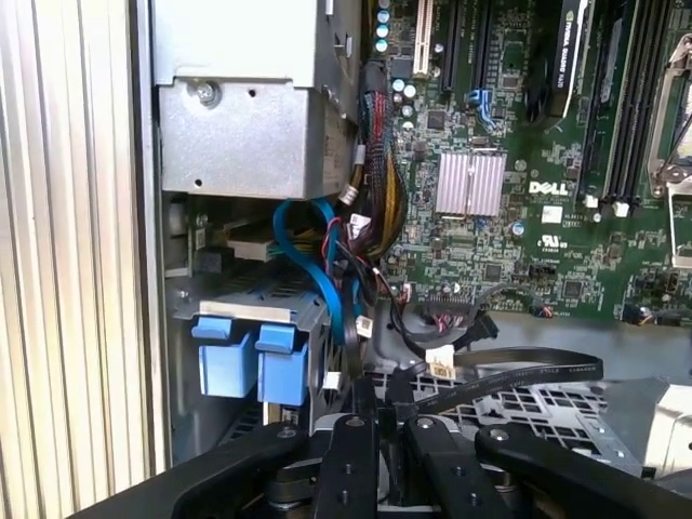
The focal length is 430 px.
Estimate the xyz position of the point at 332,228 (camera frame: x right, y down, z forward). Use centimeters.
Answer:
(-0.8, -1.9, 23.4)

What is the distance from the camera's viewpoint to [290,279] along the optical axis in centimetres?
25.1

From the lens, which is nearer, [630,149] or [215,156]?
[215,156]

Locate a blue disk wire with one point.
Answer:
(331, 301)

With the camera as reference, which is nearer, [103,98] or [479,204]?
[103,98]

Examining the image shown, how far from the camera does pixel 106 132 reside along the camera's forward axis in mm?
170

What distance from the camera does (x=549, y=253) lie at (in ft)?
1.003

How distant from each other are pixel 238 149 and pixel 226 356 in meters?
0.095

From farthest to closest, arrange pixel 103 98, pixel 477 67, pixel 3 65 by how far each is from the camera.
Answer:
1. pixel 3 65
2. pixel 477 67
3. pixel 103 98

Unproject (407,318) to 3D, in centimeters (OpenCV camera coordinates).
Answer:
(4.7, 4.2, 33.5)

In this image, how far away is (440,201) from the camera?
300mm

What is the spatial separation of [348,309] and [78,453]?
0.363m

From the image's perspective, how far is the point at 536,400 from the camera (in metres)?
0.313

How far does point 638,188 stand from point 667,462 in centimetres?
17.2

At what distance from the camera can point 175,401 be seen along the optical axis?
217 millimetres

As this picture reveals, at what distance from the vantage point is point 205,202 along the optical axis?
0.213 meters

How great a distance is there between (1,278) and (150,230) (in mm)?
321

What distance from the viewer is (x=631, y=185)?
28.3 centimetres
